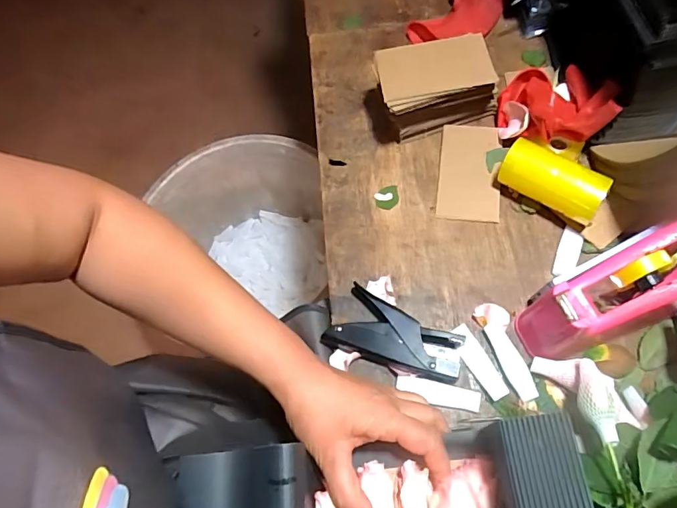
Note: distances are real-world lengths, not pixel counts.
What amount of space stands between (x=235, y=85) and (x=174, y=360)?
1.85m

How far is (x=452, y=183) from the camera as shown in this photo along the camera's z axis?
1.855ft

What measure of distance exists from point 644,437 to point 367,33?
0.62 metres

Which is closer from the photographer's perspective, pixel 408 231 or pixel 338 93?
pixel 408 231

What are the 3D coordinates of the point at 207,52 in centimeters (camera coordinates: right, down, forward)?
(-57.6, -90.6, 213.7)

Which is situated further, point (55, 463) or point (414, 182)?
point (414, 182)

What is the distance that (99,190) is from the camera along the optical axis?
14.82 inches

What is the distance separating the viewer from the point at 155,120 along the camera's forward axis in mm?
2514

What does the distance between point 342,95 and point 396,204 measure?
18.7 centimetres

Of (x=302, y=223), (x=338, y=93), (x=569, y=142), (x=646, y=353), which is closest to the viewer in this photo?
(x=646, y=353)

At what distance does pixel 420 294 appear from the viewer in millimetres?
524

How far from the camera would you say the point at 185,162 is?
1.24 metres

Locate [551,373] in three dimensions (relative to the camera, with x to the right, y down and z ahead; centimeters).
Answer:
(22.2, 12.5, 44.8)

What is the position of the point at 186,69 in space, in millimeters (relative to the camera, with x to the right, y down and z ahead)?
(-708, -876, 2279)

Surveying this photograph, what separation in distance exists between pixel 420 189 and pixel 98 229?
1.174ft

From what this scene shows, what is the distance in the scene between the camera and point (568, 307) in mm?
395

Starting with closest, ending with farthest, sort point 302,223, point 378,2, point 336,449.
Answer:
point 336,449 → point 378,2 → point 302,223

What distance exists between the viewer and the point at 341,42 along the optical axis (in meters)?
0.68

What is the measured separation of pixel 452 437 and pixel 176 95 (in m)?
2.39

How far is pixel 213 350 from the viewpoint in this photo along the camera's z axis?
37.6 cm

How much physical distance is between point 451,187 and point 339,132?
17.9 centimetres

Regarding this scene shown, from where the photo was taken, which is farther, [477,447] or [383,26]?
[383,26]

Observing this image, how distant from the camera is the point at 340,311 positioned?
0.53m
